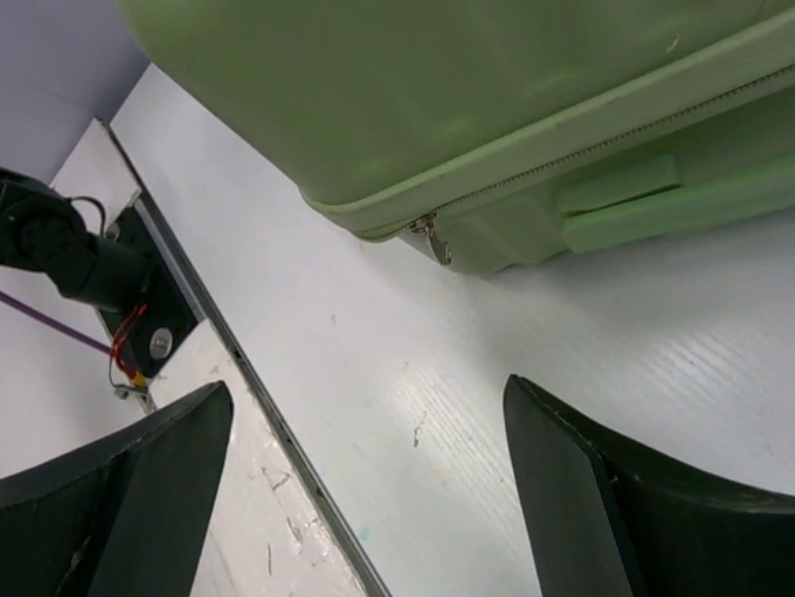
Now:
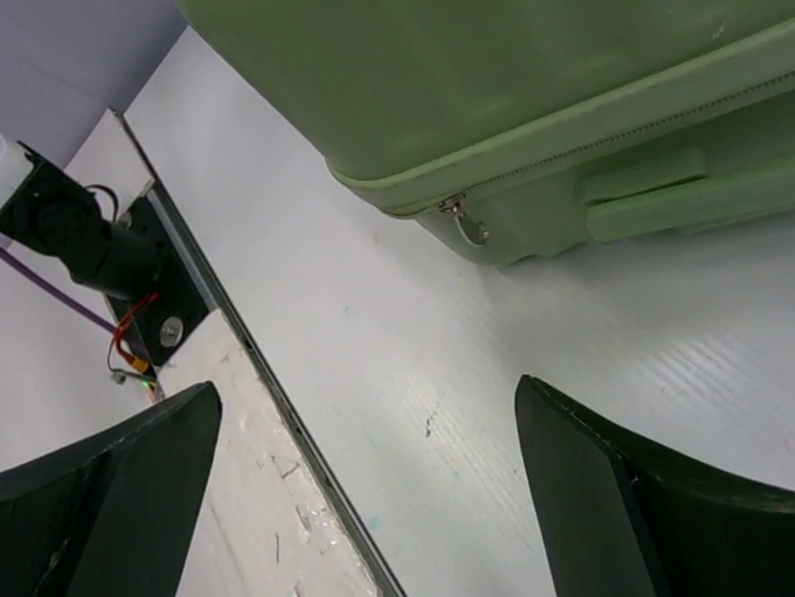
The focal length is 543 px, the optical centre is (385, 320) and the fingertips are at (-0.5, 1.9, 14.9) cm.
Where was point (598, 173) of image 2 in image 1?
[572, 184]
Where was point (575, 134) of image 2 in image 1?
[542, 153]
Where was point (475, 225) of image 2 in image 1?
[442, 244]
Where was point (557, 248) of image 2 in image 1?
[540, 256]
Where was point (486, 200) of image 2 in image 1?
[459, 217]
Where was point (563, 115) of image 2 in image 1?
[528, 134]
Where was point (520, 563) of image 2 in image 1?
[509, 572]
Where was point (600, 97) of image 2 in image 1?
[560, 114]
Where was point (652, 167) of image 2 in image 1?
[624, 181]
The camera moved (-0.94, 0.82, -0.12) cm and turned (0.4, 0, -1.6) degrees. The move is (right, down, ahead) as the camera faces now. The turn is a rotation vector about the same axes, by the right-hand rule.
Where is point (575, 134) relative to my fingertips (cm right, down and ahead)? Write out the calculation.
Same point in image 1: (542, 153)
Lens distortion: small
Corrected for the turn = (542, 153) rotated by (-0.4, 0, 1.6) degrees = (546, 162)
Disparity in x = 546 - 575 = -29 px
Pixels from centre = 546 - 385 = 161 px
Depth = (focal length * move right - pixels from centre * move ahead) / disparity = (543 * (-0.94) - 161 * (-0.12)) / (-29) = (-510.42 - (-19.32)) / (-29) = -491.1 / (-29) = 16.9 cm
Right of the camera = (x - centre x) * depth / focal length = (575 - 385) * 16.9 / 543 = 5.9 cm
Down from the camera = (y - centre y) * depth / focal length = (134 - 320) * 16.9 / 543 = -5.8 cm
From the fingertips = (right, down, depth) - fingertips = (5.9, -5.8, 16.9) - (-0.5, 1.9, 14.9) = (6.4, -7.7, 2.0) cm
If I closed now, would that point be between the fingertips? no
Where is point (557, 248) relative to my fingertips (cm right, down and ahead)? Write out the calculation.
Same point in image 1: (540, 256)
Lens distortion: small
Corrected for the turn = (540, 256) rotated by (-0.4, 0, 1.6) degrees = (542, 264)
Disparity in y = 264 - 248 = 16 px
Pixels from centre = 264 - 320 = -56 px
Depth = (focal length * move down - pixels from centre * move ahead) / disparity = (543 * 0.82 - (-56) * (-0.12)) / 16 = (445.26 - 6.72) / 16 = 438.54 / 16 = 27.4 cm
Right of the camera = (x - centre x) * depth / focal length = (557 - 385) * 27.4 / 543 = 8.7 cm
Down from the camera = (y - centre y) * depth / focal length = (248 - 320) * 27.4 / 543 = -3.6 cm
From the fingertips = (right, down, depth) - fingertips = (8.7, -3.6, 27.4) - (-0.5, 1.9, 14.9) = (9.2, -5.5, 12.5) cm
If I closed now, would that point be between the fingertips? no
